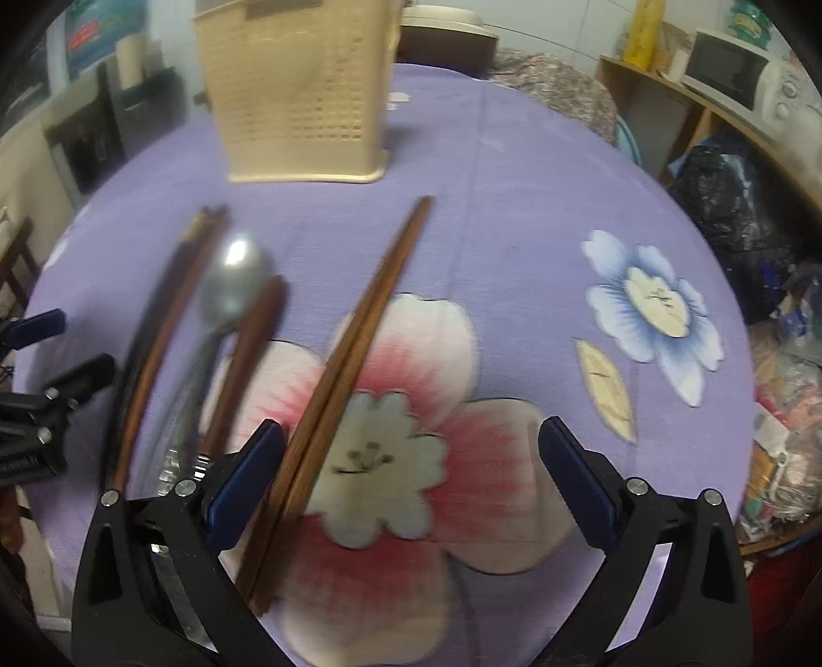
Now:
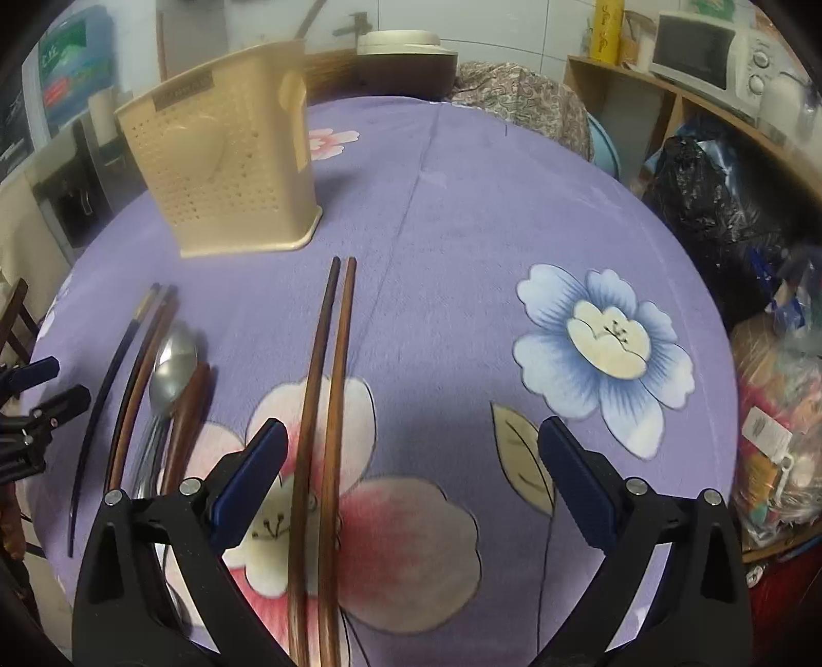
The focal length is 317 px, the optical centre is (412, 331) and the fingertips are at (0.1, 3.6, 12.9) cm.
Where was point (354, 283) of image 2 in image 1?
[436, 219]
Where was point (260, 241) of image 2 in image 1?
[328, 171]
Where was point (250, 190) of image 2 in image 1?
[334, 115]
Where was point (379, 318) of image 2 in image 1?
[467, 252]
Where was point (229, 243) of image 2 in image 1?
[291, 170]
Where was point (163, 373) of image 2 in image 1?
[222, 285]
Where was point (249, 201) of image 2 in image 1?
[329, 127]
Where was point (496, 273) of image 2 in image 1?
[563, 230]
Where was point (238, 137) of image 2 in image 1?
[335, 58]
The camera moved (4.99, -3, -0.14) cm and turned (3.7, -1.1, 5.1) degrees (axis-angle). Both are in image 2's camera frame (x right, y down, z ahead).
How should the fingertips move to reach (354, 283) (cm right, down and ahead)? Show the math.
In image 1: (436, 219)
Lens distortion: small
Corrected for the turn = (436, 219) rotated by (-3.7, 1.1, -5.1) degrees = (433, 239)
Shift in x = 433 - 354 = 79 px
Pixels from centre = 433 - 412 = 21 px
Depth = (focal length * move right - pixels from centre * move ahead) / shift = (317 * 4.99 - 21 * (-0.14)) / 79 = (1581.83 - (-2.94)) / 79 = 1584.77 / 79 = 20.1 cm
Right of the camera = (x - centre x) * depth / focal length = (354 - 412) * 20.1 / 317 = -3.7 cm
Down from the camera = (y - centre y) * depth / focal length = (283 - 331) * 20.1 / 317 = -3.0 cm
Offset = (right, down, depth) - fingertips = (-3.7, -3.0, 20.1) - (0.1, 3.6, 12.9) = (-3.8, -6.6, 7.2) cm
Between the fingers? no
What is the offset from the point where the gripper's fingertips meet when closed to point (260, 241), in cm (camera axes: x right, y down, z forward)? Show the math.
In image 1: (328, 171)
Lens distortion: too large to triangulate
Estimated depth ~ 21.9 cm
Right of the camera ~ -11.7 cm
Down from the camera ~ -7.0 cm
Offset = (right, down, depth) - fingertips = (-11.7, -7.0, 21.9) - (0.1, 3.6, 12.9) = (-11.8, -10.6, 9.0) cm
Between the fingers? no
